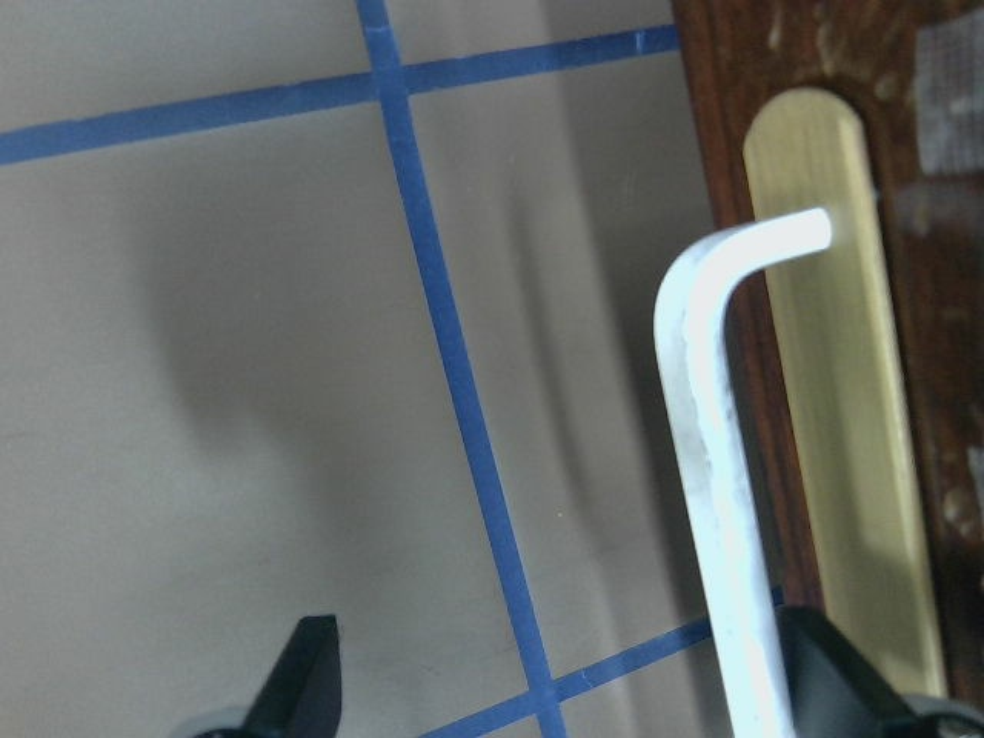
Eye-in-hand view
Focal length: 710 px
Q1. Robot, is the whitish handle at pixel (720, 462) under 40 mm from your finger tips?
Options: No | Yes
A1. No

